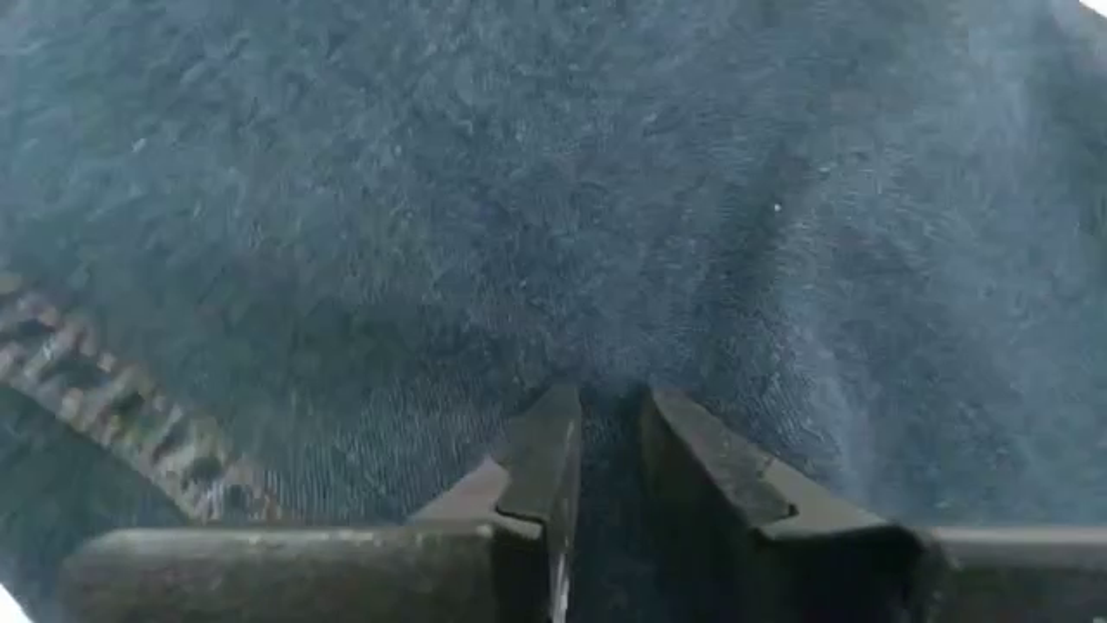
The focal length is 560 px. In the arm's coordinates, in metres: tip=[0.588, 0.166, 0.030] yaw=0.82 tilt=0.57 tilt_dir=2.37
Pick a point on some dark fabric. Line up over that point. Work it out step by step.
Dark fabric: pixel (386, 210)
Where the gripper would land: (612, 409)
Offset right in the image ≈ -0.045 m
Offset up in the image ≈ 0.038 m
Image right, in the arm's axes = (cos(yaw), sin(yaw)) = (cos(0.82), sin(0.82)) = (0.682, 0.731)
Image up, in the arm's axes = (-sin(yaw), cos(yaw)) = (-0.731, 0.682)
Move = offset right * image right + offset up * image up = -0.045 * (0.682, 0.731) + 0.038 * (-0.731, 0.682) = (-0.058, -0.007) m
Goal = tip + move = (0.588, 0.166) + (-0.058, -0.007) = (0.530, 0.159) m
Length of the move = sqrt((-0.058)^2 + (-0.007)^2) = 0.058 m
Lined up before the move (within 0.02 m)? 0.058 >= 0.02, so no
